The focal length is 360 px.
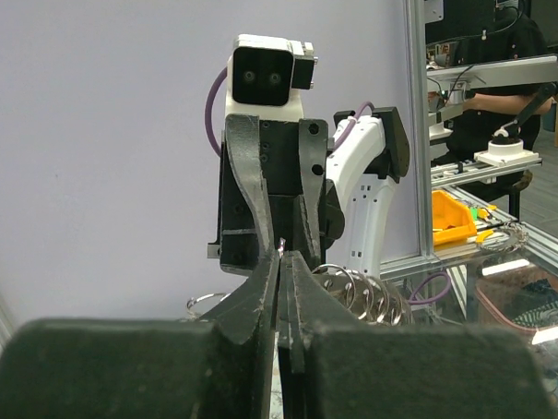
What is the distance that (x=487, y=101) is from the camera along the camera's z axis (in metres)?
1.333

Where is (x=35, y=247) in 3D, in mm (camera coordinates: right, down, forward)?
(-543, 86, 803)

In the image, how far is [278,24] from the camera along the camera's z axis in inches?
27.44

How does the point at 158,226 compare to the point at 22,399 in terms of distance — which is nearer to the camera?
the point at 22,399

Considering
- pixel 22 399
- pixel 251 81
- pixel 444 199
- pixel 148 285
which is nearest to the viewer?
pixel 22 399

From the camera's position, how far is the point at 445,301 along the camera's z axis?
2.372 feet

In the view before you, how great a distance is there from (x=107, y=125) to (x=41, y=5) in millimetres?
226

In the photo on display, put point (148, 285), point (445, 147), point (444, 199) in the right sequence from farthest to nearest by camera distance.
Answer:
point (445, 147), point (444, 199), point (148, 285)

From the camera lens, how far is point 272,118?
0.873 feet

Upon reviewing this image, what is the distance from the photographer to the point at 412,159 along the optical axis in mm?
806

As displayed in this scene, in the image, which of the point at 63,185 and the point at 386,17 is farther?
the point at 63,185

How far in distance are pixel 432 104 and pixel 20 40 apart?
36.93 inches

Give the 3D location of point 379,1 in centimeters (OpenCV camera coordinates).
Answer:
(19.8, -40.9, 69.8)

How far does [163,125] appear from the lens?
2.429ft

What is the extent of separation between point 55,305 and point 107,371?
39.08 inches

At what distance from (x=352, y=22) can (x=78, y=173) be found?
0.642 meters

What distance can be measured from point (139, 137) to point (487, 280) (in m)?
0.795

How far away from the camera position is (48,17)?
0.660m

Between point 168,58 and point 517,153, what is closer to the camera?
point 168,58

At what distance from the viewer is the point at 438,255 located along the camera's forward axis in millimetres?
878

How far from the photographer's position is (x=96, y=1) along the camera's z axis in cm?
65.9

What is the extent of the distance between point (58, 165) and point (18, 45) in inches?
8.94

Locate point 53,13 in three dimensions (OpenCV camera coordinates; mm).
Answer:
(-410, -357, 659)
